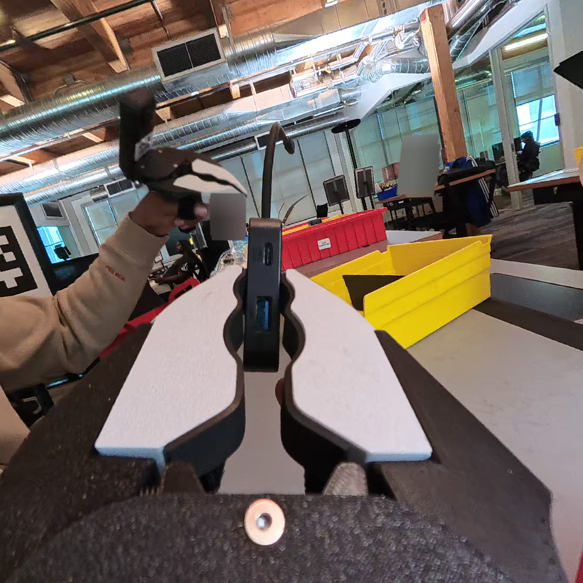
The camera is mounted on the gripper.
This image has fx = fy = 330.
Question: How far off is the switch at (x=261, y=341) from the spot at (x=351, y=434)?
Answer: around 0.06 meters

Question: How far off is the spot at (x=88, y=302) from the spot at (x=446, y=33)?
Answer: around 5.22 meters

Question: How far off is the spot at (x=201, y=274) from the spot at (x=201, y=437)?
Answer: around 2.97 meters

